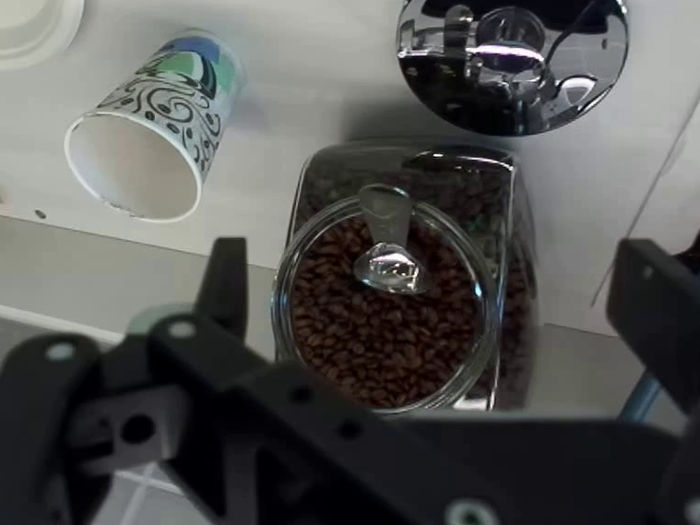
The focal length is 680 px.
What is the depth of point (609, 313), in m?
0.162
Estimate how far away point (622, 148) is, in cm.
42.5
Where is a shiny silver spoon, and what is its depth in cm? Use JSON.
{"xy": [389, 269], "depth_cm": 39.0}
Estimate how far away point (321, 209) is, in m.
0.419
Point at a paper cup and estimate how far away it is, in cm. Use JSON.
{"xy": [196, 78], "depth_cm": 42.0}
